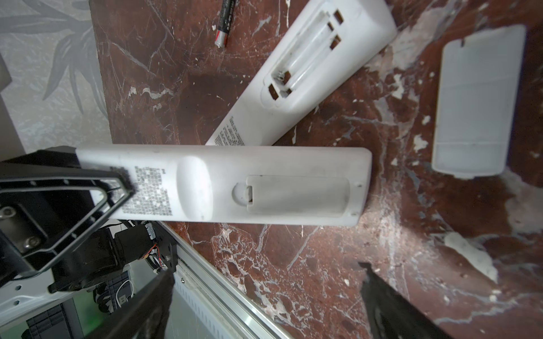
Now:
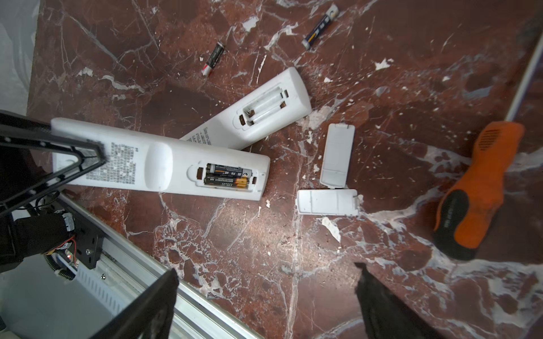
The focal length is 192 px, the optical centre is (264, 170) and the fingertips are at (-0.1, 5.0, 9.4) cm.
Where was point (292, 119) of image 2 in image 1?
[356, 63]
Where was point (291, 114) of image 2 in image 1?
[353, 54]
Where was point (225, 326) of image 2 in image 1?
out of view
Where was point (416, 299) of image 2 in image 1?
out of view
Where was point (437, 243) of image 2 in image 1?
out of view
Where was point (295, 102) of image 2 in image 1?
[358, 26]
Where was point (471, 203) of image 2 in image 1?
out of view
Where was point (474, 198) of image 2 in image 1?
out of view
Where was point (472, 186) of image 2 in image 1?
out of view
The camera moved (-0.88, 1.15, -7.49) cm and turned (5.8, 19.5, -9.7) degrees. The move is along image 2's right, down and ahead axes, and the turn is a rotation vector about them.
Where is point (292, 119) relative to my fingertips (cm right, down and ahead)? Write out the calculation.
Match in image 1: (356, 63)
Lens distortion: small
With the camera's turn undone = (356, 63) rotated by (-5.8, -19.5, 9.7) degrees = (295, 106)
Disparity in y = 106 - 119 = -13 px
Pixels from centre = 106 - 170 = -64 px
Depth = (focal length × move down - pixels from centre × move ahead) / disparity = (192 × 1.15 - (-64) × (-7.49)) / (-13) = (220.8 - 479.36) / (-13) = -258.56 / (-13) = 19.9 cm
Right of the camera ≈ 2.8 cm
Down from the camera ≈ -5.0 cm
Offset = (right, down, depth) - fingertips = (2.8, -5.0, 19.9) - (-0.1, 5.0, 9.4) = (2.9, -10.0, 10.5) cm
If I closed now, would that point be between the fingertips? no
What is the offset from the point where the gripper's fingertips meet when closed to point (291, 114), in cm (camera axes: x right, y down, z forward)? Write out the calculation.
Match in image 1: (353, 54)
Lens distortion: small
With the camera's turn undone = (353, 54) rotated by (-5.8, -19.5, 9.7) degrees = (294, 98)
Disparity in y = 98 - 114 = -16 px
Pixels from centre = 98 - 170 = -72 px
Depth = (focal length × move down - pixels from centre × move ahead) / disparity = (192 × 1.15 - (-72) × (-7.49)) / (-16) = (220.8 - 539.28) / (-16) = -318.48 / (-16) = 19.9 cm
Right of the camera ≈ 2.8 cm
Down from the camera ≈ -5.5 cm
Offset = (right, down, depth) - fingertips = (2.8, -5.5, 19.9) - (-0.1, 5.0, 9.4) = (2.9, -10.5, 10.5) cm
If I closed now, would that point be between the fingertips? no
